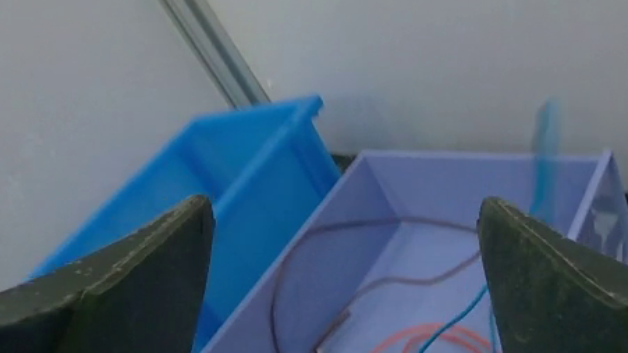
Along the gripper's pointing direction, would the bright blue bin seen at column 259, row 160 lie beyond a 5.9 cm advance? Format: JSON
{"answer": true}
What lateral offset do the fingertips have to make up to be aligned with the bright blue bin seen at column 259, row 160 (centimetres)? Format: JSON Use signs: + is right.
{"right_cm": -5.7}
